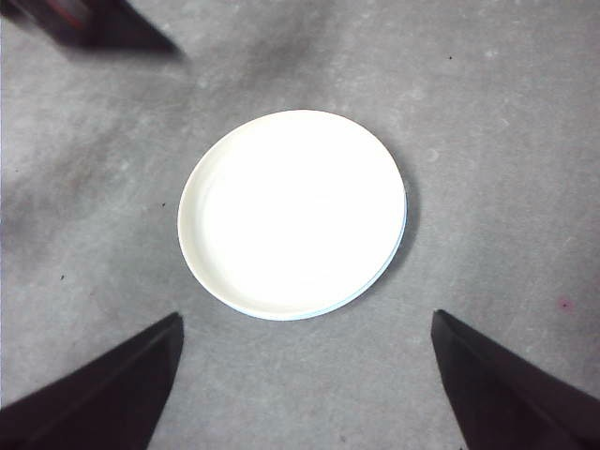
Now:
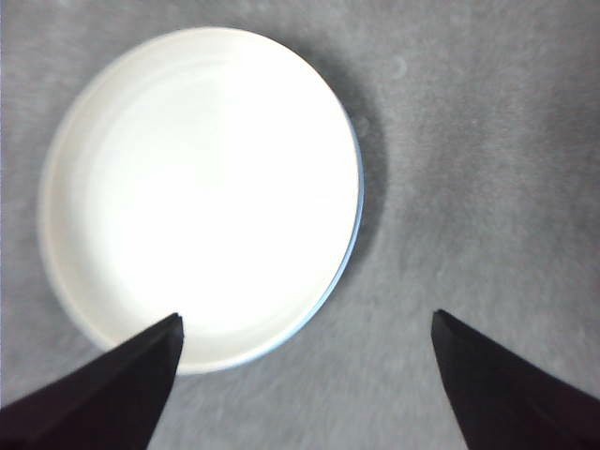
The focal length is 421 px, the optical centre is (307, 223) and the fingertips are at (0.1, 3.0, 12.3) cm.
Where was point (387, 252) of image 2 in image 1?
[415, 267]
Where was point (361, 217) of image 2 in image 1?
[401, 239]
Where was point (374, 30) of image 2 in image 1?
[418, 131]
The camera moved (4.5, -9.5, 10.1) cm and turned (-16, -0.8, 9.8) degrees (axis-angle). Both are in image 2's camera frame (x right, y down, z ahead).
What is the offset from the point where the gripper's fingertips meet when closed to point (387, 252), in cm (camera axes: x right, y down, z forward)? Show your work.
In image 1: (415, 267)
Lens distortion: small
Corrected for the turn = (415, 267) rotated by (16, 0.8, -9.8) degrees = (419, 129)
Disparity in y = 129 − 252 = -123 px
Pixels from centre = 129 − 223 = -94 px
Depth = (focal length × move down − pixels from centre × move ahead) ÷ disparity = (421 × (-9.5) − (-94) × 10.1) ÷ (-123) = (-3999.5 − (-949.4)) ÷ (-123) = -3050.1 ÷ (-123) = 24.8 cm
Right of the camera = (x − centre x) × depth ÷ focal length = (387 − 307) × 24.8 ÷ 421 = 4.7 cm
Down from the camera = (y − centre y) × depth ÷ focal length = (252 − 223) × 24.8 ÷ 421 = 1.7 cm
Offset = (right, down, depth) − fingertips = (4.7, 1.7, 24.8) − (0.1, 3.0, 12.3) = (4.6, -1.3, 12.5) cm
If I closed now, would that point be between the fingertips? no
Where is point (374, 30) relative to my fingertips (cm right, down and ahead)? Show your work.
In image 1: (418, 131)
Lens distortion: small
Corrected for the turn = (418, 131) rotated by (16, 0.8, -9.8) degrees = (407, -25)
Disparity in y = -25 − 30 = -55 px
Pixels from centre = -25 − 223 = -248 px
Depth = (focal length × move down − pixels from centre × move ahead) ÷ disparity = (421 × (-9.5) − (-248) × 10.1) ÷ (-55) = (-3999.5 − (-2504.8)) ÷ (-55) = -1494.7 ÷ (-55) = 27.2 cm
Right of the camera = (x − centre x) × depth ÷ focal length = (374 − 307) × 27.2 ÷ 421 = 4.3 cm
Down from the camera = (y − centre y) × depth ÷ focal length = (30 − 223) × 27.2 ÷ 421 = -12.5 cm
Offset = (right, down, depth) − fingertips = (4.3, -12.5, 27.2) − (0.1, 3.0, 12.3) = (4.2, -15.5, 14.9) cm
If I closed now, would that point be between the fingertips? no
